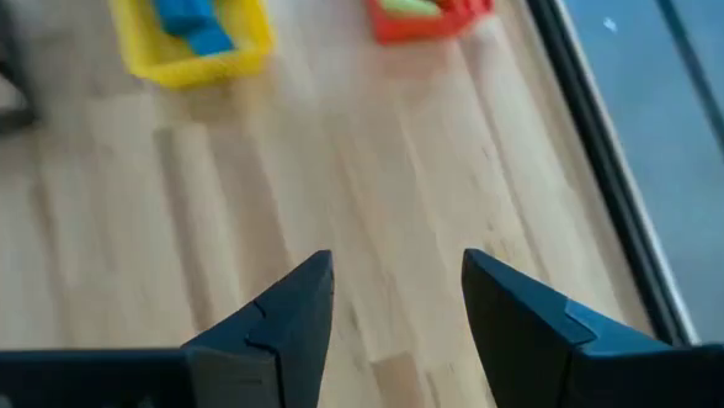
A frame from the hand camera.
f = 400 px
Query: As seen in the photo, which lies farther from the camera: the spot at (58, 134) or the spot at (515, 306)? Return JSON.
Result: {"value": "spot at (58, 134)"}
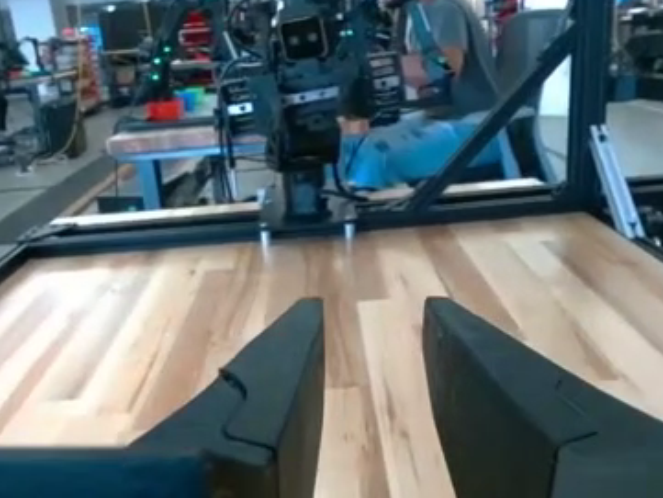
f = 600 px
Query: As seen in the photo, which lies farther from the camera: the spot at (98, 111) or the spot at (461, 475)? Return JSON.
Result: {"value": "spot at (98, 111)"}
